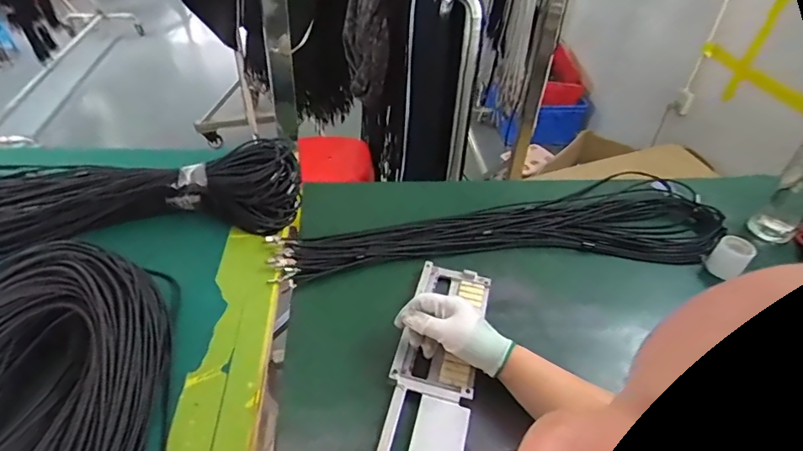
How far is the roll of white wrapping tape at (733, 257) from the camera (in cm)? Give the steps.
Edges: (745, 239), (716, 277)
Actual size ~ 7.6 cm
Size in pixels = sqrt((745 - 716)**2 + (277 - 239)**2) = 48 px
Focal length ~ 470 px
Distance = focal length * actual size / size in pixels = 470 * 7.6 / 48 = 74.4 cm
